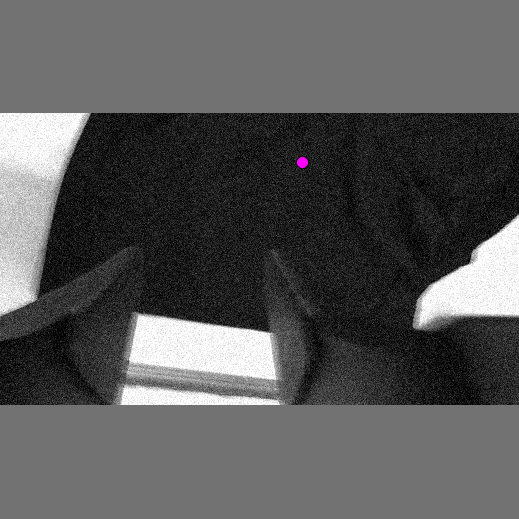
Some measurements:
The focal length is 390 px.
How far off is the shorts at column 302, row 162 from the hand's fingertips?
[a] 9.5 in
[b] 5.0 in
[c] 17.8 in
a
